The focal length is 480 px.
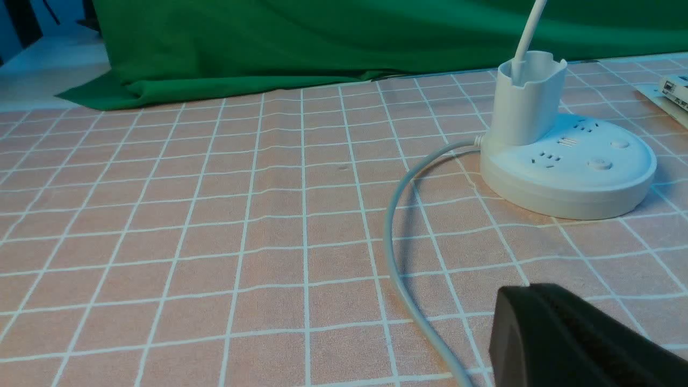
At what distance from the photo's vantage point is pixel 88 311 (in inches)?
12.66

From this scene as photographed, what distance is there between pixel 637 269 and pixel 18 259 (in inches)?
17.61

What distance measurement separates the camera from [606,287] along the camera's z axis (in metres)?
0.319

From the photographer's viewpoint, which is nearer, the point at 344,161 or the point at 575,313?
the point at 575,313

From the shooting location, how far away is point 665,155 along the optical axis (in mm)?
444

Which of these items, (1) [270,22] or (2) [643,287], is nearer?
(2) [643,287]

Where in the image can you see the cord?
(389,252)

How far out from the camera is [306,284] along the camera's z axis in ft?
1.091

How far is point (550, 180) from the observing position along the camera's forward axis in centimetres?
36.6

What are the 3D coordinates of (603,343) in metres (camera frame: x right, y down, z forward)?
(0.048, 0.027, 0.091)

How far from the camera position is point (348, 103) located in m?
0.568

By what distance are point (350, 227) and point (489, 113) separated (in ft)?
0.806

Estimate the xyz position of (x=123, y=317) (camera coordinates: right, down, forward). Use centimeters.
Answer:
(-14.4, 7.6, 31.6)

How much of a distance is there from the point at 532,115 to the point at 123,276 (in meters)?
0.331

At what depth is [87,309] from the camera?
12.76 inches

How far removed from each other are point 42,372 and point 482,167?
351 millimetres

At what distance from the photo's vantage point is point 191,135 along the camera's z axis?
1.708 feet

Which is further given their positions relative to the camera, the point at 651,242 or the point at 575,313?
the point at 651,242
